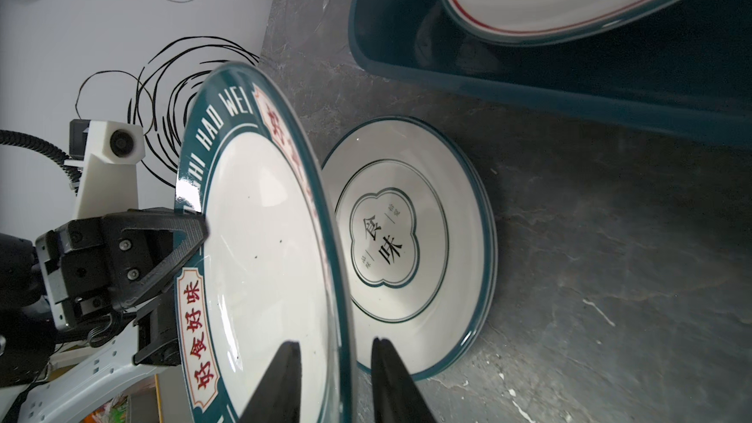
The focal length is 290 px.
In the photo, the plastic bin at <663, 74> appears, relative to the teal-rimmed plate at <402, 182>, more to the right.
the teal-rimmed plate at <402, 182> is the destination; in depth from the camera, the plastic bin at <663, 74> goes farther
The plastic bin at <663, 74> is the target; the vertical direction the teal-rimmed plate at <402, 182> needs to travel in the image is up.
